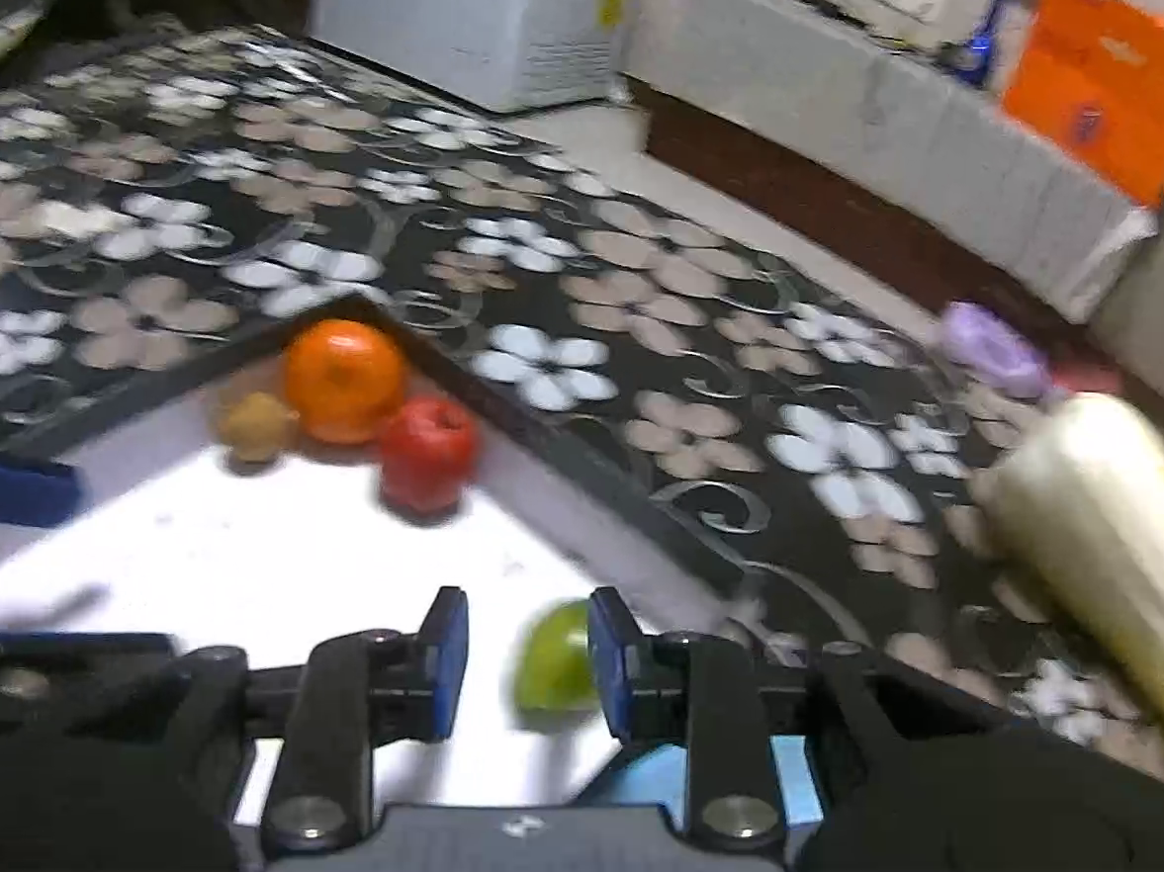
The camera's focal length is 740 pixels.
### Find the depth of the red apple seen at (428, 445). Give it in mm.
230 mm

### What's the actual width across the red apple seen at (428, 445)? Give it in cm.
3.2 cm

